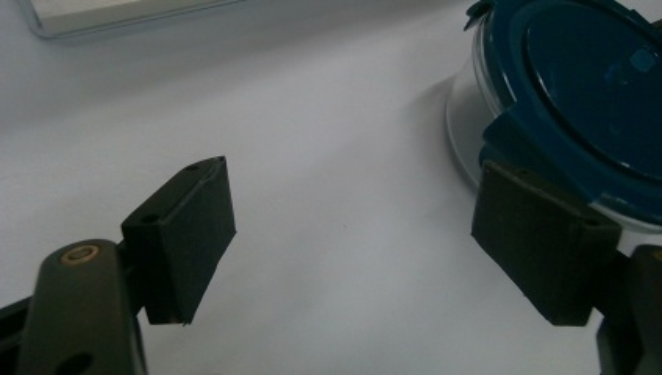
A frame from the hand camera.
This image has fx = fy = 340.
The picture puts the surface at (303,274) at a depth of 16 cm.
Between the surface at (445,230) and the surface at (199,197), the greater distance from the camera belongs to the surface at (445,230).
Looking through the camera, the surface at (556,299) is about 8 cm away.
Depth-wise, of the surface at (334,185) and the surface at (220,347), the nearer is the surface at (220,347).
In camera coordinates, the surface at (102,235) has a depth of 14 cm.
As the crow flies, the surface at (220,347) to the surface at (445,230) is 13 cm.
